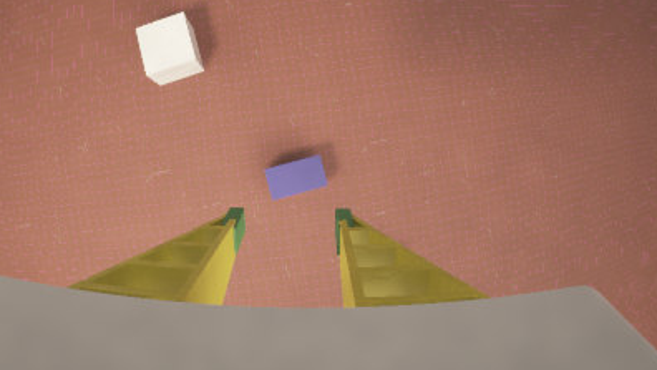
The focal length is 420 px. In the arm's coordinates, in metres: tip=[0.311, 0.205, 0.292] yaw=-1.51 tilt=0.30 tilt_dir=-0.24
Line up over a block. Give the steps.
Block: pixel (296, 178)
Going straight down, the gripper lands at: (283, 188)
Offset right in the picture ≈ 0.012 m
Offset up in the picture ≈ 0.010 m
Picture right, in the arm's axes = (cos(yaw), sin(yaw)) = (cos(-1.51), sin(-1.51)) = (0.061, -0.998)
Picture up, in the arm's axes = (-sin(yaw), cos(yaw)) = (0.998, 0.061)
Move = offset right * picture right + offset up * picture up = 0.012 * (0.061, -0.998) + 0.010 * (0.998, 0.061) = (0.011, -0.011) m
Goal = tip + move = (0.311, 0.205) + (0.011, -0.011) = (0.322, 0.194) m
Distance to move = sqrt(0.011^2 + (-0.011)^2) = 0.016 m
Lined up to begin with (within 0.02 m)? 0.016 < 0.02, so yes
